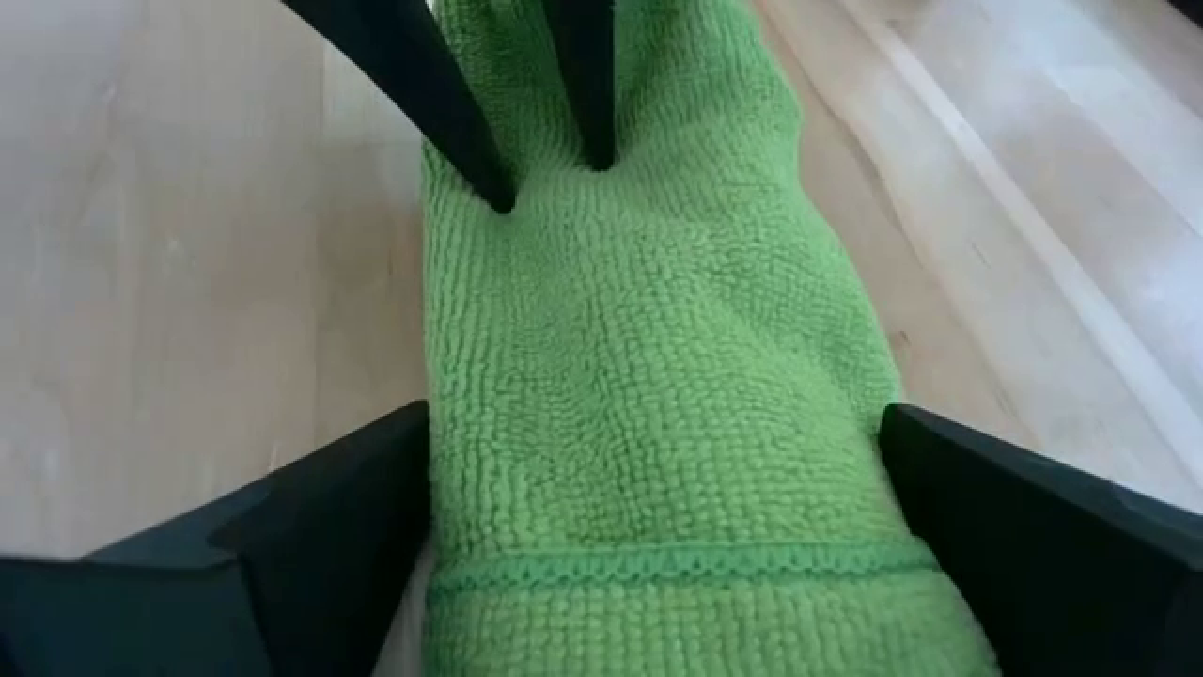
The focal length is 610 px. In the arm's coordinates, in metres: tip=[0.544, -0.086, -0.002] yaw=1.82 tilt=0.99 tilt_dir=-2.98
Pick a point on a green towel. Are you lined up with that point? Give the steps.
Green towel: at (673, 538)
Where the gripper would land, going straight down: (659, 441)
Error right in the picture: about -0.003 m
Error up in the picture: about -0.023 m
Picture right, in the arm's axes = (cos(yaw), sin(yaw)) = (cos(1.82), sin(1.82)) = (-0.247, 0.969)
Picture up, in the arm's axes = (-sin(yaw), cos(yaw)) = (-0.969, -0.247)
Move = error right * picture right + error up * picture up = -0.003 * (-0.247, 0.969) + (-0.023) * (-0.969, -0.247) = (0.023, 0.003) m
Goal = tip + move = (0.544, -0.086) + (0.023, 0.003) = (0.567, -0.083) m
Distance to move = sqrt(0.023^2 + 0.003^2) = 0.023 m
Lined up (within 0.02 m)? 0.023 >= 0.02, so no
